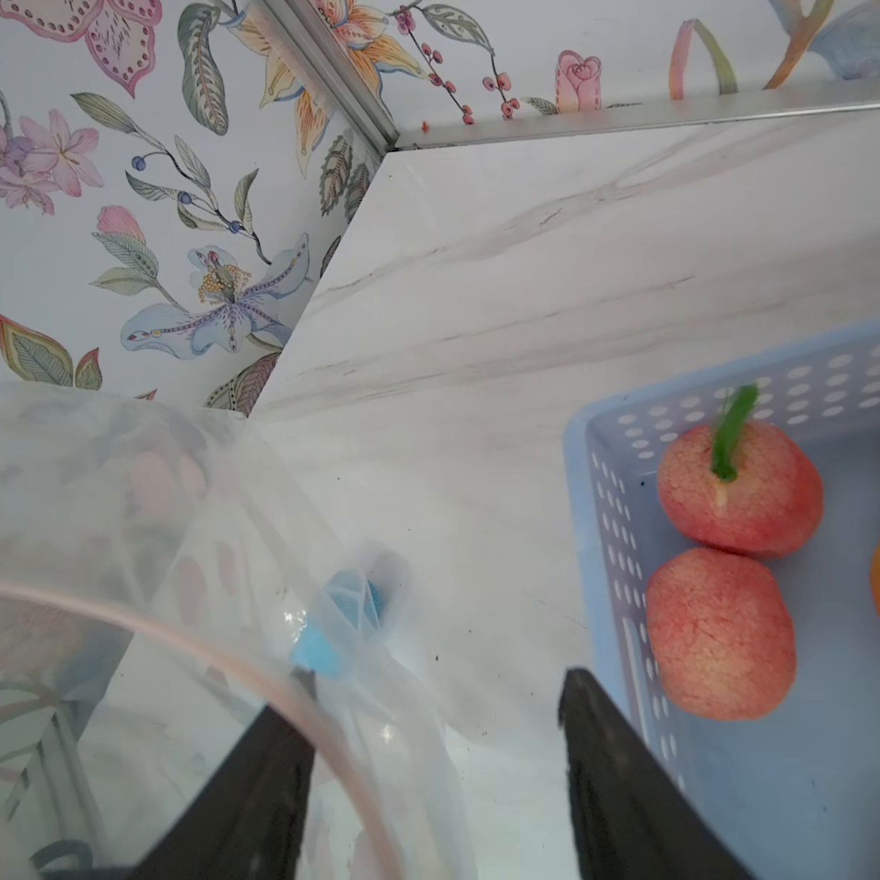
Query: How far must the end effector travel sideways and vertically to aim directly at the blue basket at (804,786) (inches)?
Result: 6.3 inches to the right, then 5.5 inches down.
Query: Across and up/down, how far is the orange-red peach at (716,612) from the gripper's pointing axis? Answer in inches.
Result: 4.5 inches to the right, then 2.7 inches down.
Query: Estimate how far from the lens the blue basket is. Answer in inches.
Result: 8.4 inches.
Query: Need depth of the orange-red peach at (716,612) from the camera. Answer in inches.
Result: 8.0 inches.
